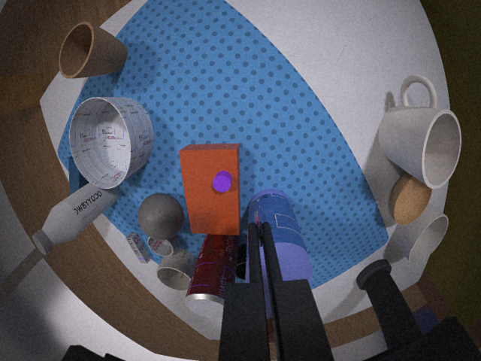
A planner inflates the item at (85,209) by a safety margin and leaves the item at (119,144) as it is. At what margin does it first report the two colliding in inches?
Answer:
0.9 inches.
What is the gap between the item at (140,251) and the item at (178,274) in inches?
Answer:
1.4 inches.
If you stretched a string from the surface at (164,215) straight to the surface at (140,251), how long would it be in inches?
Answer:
6.1 inches.
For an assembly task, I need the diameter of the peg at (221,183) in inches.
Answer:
0.8 inches.
